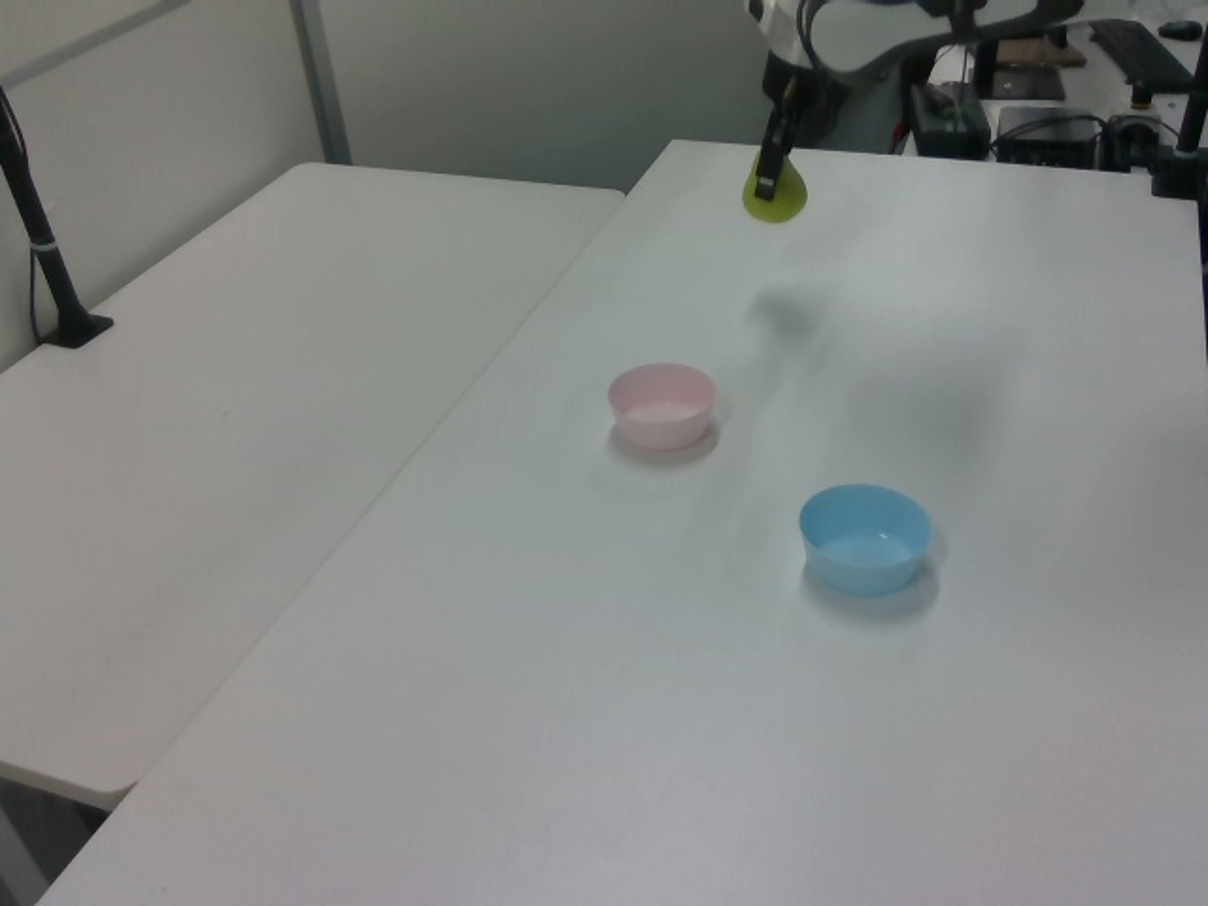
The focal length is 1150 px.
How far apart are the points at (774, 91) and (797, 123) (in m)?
0.053
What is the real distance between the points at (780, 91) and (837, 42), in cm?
18.9
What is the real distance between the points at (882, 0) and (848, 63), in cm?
6.3
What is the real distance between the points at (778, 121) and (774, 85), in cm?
4.1
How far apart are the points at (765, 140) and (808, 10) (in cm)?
19.3
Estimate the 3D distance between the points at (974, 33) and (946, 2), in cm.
3.6
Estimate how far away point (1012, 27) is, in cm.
98.9
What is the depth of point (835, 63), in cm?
108.2
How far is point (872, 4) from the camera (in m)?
1.038
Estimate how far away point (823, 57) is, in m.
1.086
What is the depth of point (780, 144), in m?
1.265
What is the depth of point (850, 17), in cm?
104.9
